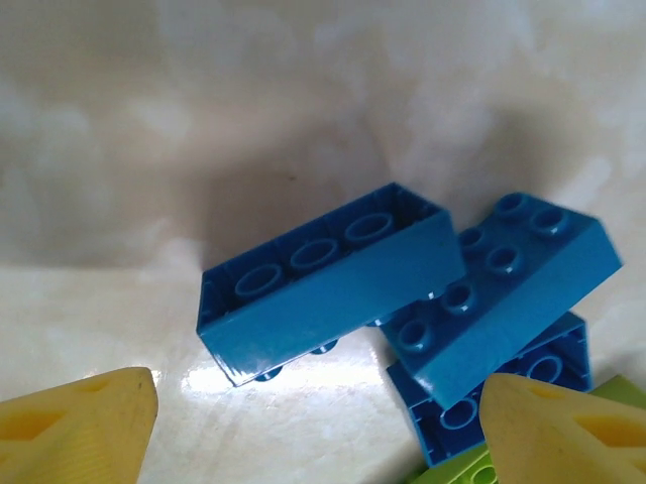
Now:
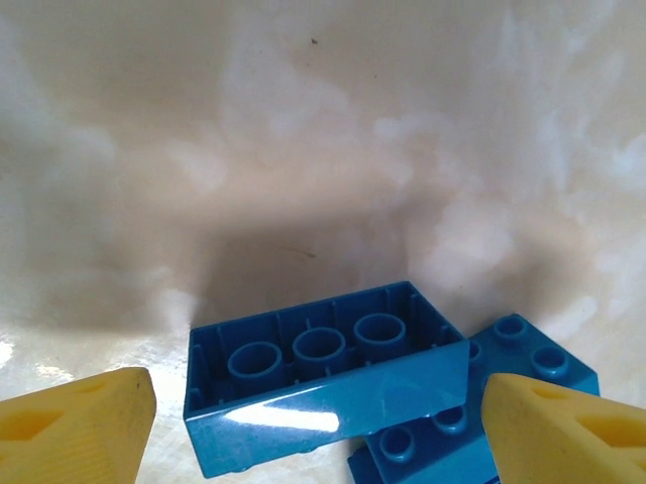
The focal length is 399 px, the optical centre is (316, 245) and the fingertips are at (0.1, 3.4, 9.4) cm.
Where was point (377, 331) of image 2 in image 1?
[365, 228]
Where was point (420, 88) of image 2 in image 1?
out of view
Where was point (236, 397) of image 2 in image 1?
[240, 306]
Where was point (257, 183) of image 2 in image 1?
[220, 119]
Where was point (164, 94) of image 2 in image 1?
[112, 58]
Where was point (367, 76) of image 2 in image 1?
out of view
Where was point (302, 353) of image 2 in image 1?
[298, 263]
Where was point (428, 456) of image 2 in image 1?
[445, 339]
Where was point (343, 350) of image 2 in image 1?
[335, 251]
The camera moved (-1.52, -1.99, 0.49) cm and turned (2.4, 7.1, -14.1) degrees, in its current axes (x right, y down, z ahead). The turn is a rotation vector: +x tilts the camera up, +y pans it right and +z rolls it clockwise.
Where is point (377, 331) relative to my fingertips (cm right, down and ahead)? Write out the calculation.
In image 1: (365, 228)
Lens distortion: small
Without the rotation = (365, 228) rotated by (-2.4, -7.1, 14.1) degrees = (316, 251)
Disparity in y = 251 - 331 = -80 px
Pixels from centre = 251 - 245 = 6 px
Depth = (focal length * move down - pixels from centre * move ahead) / disparity = (399 * (-1.99) - 6 * 0.49) / (-80) = (-794.01 - 2.94) / (-80) = -796.95 / (-80) = 10.0 cm
Right of the camera = (x - centre x) * depth / focal length = (377 - 316) * 10.0 / 399 = 1.5 cm
Down from the camera = (y - centre y) * depth / focal length = (331 - 245) * 10.0 / 399 = 2.2 cm
From the fingertips = (right, down, depth) - fingertips = (1.5, 2.2, 10.0) - (0.1, 3.4, 9.4) = (1.4, -1.2, 0.6) cm
Between the fingers? maybe
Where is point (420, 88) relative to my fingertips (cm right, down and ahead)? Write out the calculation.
In image 1: out of view, so can't triangulate
Estimated depth ≈ 9.7 cm
Right of the camera = (x - centre x) * depth / focal length = (420 - 316) * 9.7 / 399 = 2.5 cm
Down from the camera = (y - centre y) * depth / focal length = (88 - 245) * 9.7 / 399 = -3.8 cm
From the fingertips = (right, down, depth) - fingertips = (2.5, -3.8, 9.7) - (0.1, 3.4, 9.4) = (2.4, -7.2, 0.3) cm
Between the fingers? no
